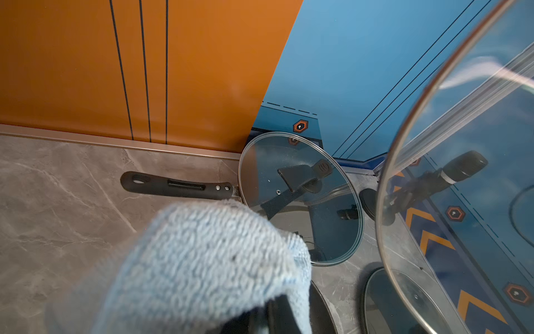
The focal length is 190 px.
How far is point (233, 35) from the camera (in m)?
0.326
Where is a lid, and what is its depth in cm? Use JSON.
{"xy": [295, 187], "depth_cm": 29.0}
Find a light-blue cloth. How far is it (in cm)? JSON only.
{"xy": [210, 261], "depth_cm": 6.4}
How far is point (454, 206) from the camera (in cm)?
56.9
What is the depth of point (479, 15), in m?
0.377
